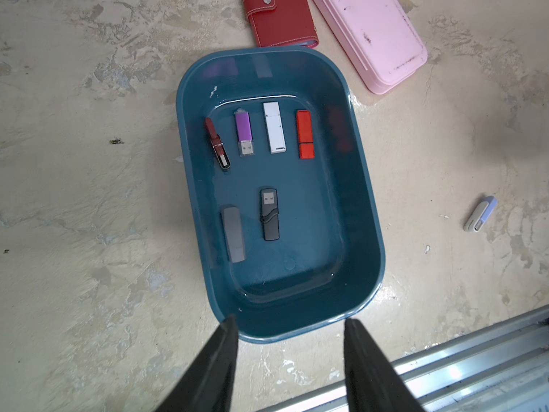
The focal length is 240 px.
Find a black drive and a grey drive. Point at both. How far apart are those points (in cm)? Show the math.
Black drive: pixel (270, 214), depth ≈ 26.8 cm
Grey drive: pixel (235, 234), depth ≈ 25.8 cm
Difference in the image plane ≈ 4.1 cm
Depth difference = 26.8 - 25.8 = 1.0 cm
Distance = √(difference in the image plane² + depth difference²) = √(4.1² + 1.0²) = 4.2 cm
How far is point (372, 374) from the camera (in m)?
0.067
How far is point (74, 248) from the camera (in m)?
0.236
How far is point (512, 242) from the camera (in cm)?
34.5
